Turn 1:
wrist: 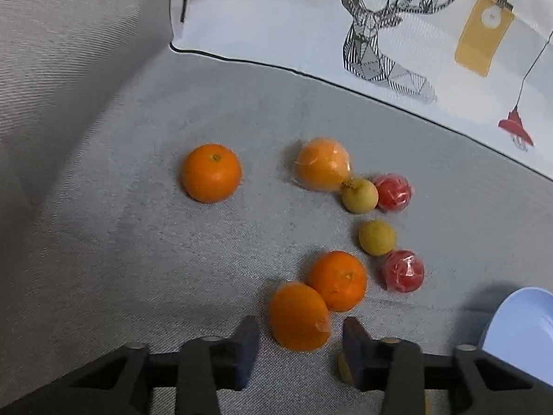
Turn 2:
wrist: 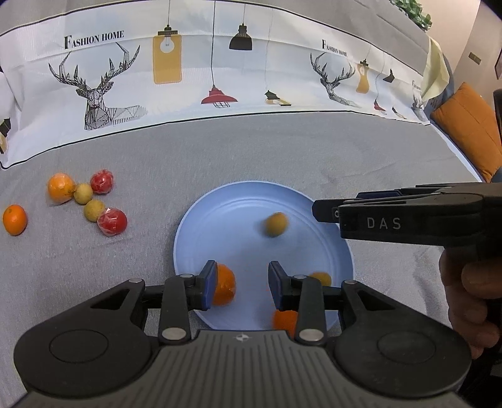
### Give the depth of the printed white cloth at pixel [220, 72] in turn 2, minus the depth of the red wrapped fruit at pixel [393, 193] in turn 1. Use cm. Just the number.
20.0

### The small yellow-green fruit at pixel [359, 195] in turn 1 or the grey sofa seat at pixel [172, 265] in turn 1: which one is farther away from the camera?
small yellow-green fruit

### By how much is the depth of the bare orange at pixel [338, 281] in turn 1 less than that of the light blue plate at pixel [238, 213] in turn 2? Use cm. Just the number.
7.5

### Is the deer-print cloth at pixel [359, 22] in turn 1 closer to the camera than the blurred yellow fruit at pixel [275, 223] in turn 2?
no

